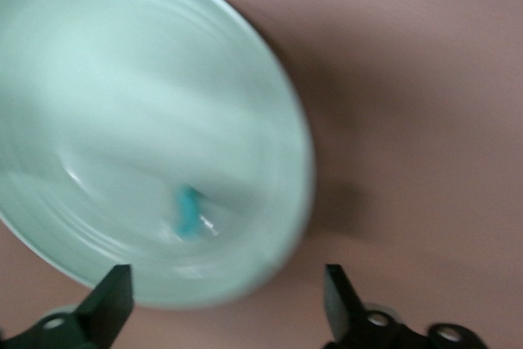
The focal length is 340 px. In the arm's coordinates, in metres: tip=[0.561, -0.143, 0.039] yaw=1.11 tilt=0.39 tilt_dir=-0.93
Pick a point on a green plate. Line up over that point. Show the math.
Green plate: at (102, 90)
Going straight down, the gripper lands at: (241, 231)
Offset right in the picture ≈ -0.078 m
Offset up in the picture ≈ 0.077 m
Picture right, in the arm's axes = (cos(yaw), sin(yaw)) = (cos(1.11), sin(1.11)) = (0.445, 0.896)
Picture up, in the arm's axes = (-sin(yaw), cos(yaw)) = (-0.896, 0.445)
Move = offset right × picture right + offset up × picture up = -0.078 × (0.445, 0.896) + 0.077 × (-0.896, 0.445) = (-0.104, -0.036) m
New position = tip + move = (0.561, -0.143) + (-0.104, -0.036) = (0.457, -0.179) m
Distance to move = √((-0.104)² + (-0.036)²) = 0.110 m
Lined up before the move (within 0.02 m)? 0.110 ≥ 0.02, so no
